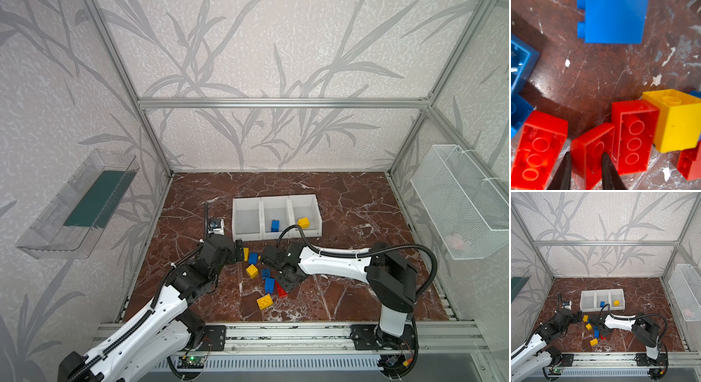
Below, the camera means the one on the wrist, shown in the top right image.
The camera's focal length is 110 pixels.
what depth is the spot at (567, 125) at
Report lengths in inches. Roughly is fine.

3 in

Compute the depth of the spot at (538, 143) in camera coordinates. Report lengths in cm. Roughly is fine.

8 cm

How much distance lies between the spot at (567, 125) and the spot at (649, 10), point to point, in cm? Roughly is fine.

11 cm

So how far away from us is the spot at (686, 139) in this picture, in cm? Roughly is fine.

10 cm

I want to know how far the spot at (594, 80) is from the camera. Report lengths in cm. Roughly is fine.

9 cm

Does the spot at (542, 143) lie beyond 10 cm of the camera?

nope

